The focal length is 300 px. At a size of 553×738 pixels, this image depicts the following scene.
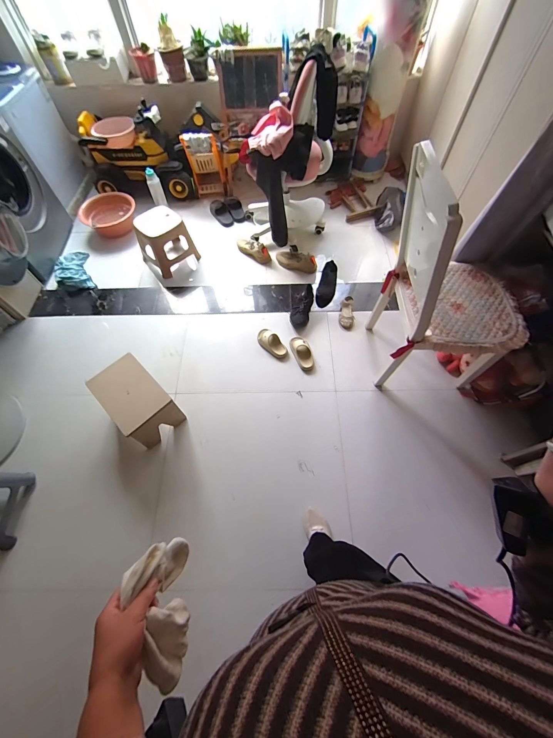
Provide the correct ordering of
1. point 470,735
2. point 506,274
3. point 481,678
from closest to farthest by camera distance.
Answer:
point 470,735
point 481,678
point 506,274

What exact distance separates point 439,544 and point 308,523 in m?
0.633

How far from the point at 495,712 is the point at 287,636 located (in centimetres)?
14.4

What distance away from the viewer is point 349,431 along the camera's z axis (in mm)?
1478

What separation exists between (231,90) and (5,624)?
278.0 centimetres

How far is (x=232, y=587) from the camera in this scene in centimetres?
114.6

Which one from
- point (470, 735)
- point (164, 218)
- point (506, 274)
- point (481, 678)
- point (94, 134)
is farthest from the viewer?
point (94, 134)

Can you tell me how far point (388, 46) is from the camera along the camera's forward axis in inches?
64.12

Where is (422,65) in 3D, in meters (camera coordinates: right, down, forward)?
(0.904, -1.874, 1.849)

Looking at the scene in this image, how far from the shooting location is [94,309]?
5.587 ft

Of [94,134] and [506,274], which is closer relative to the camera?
[506,274]

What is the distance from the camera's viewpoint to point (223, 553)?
1.194 metres

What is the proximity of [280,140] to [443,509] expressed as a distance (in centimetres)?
180.1

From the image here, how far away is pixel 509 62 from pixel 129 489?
2.212m

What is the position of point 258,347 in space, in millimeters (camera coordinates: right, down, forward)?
(-94, -112, 1565)

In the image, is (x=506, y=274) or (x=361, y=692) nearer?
(x=361, y=692)

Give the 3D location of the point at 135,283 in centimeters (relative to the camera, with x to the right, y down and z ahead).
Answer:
(-84.8, -51.0, 179.7)

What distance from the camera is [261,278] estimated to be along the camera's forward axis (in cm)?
192.4

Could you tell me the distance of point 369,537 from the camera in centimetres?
142.7

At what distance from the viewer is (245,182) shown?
86.42 inches

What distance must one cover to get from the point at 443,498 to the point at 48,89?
3.264m

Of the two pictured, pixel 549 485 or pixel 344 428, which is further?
pixel 344 428

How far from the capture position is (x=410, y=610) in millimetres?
241
